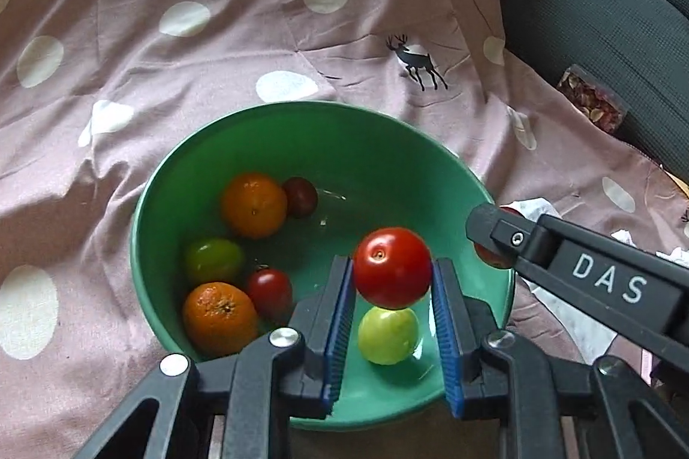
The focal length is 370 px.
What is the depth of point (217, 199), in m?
0.221
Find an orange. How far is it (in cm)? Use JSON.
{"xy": [254, 199], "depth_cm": 22.1}
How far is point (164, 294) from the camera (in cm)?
14.8
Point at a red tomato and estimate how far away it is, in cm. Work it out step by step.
Location: (391, 259)
Edge pixels: (393, 228), (393, 309)
Size in pixels = 309 - 228 = 81 px
Physical size ~ 2.7 cm
Distance = focal length * physical size / size in pixels = 370 * 2.7 / 81 = 12.3 cm
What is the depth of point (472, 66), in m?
0.518
